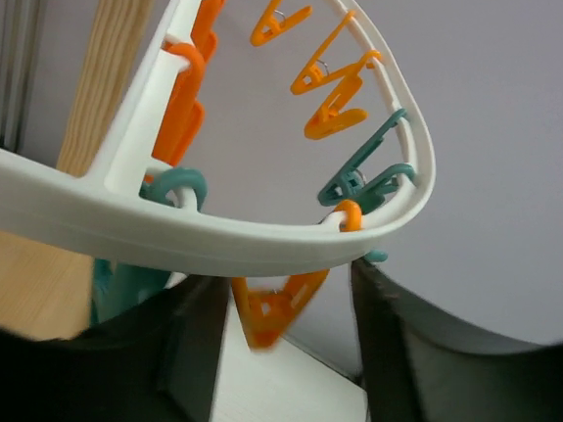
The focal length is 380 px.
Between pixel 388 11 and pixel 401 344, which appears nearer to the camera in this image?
pixel 401 344

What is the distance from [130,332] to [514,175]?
1.625 feet

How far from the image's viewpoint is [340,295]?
61.6 centimetres

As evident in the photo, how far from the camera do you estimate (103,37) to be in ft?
1.321

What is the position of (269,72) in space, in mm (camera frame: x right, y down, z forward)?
(-14, -170, 470)

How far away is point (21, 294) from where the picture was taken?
45.5 cm

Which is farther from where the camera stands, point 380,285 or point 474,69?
point 474,69

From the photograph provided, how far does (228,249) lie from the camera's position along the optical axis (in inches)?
3.49

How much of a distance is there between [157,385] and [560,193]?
0.523 metres

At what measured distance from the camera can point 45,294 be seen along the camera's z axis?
47.0 centimetres

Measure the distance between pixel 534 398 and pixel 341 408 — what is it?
617mm

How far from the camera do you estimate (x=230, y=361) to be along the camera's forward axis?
0.543 m

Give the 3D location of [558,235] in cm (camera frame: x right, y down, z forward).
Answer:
(35.0, 3.1, 47.6)

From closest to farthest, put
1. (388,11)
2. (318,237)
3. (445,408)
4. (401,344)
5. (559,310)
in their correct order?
(445,408) → (401,344) → (318,237) → (388,11) → (559,310)

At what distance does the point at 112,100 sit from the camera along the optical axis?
1.464 ft

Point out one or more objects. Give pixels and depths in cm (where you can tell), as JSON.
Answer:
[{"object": "orange clothespin", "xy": [271, 308], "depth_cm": 13.5}, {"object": "white hanger", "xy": [211, 242]}]

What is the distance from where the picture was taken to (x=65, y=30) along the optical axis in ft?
1.685

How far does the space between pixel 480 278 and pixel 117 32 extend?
55.1 cm
